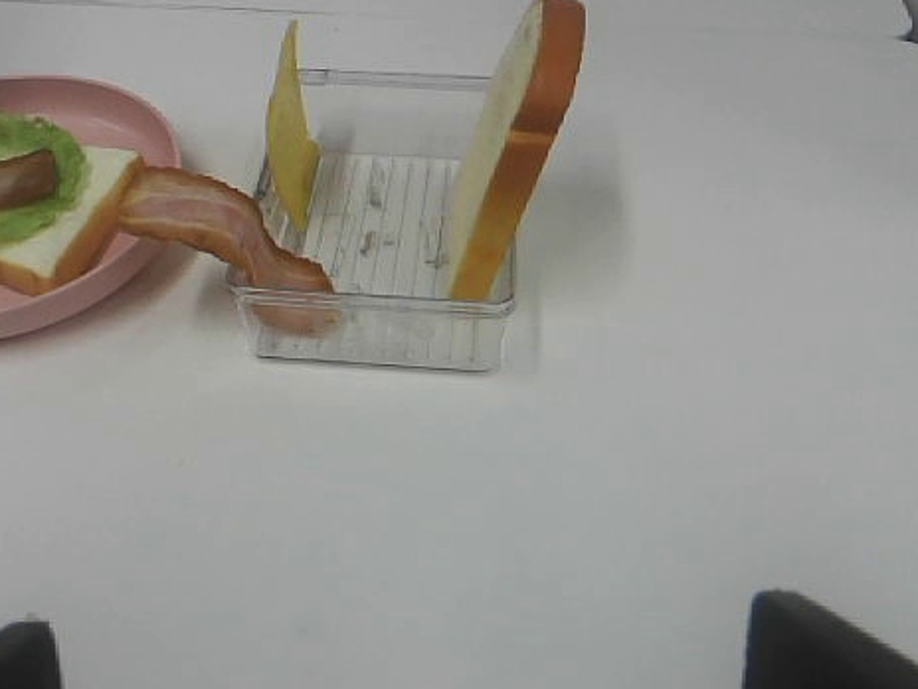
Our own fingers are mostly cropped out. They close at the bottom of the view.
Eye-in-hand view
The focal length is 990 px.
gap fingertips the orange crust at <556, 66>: 34.0 centimetres
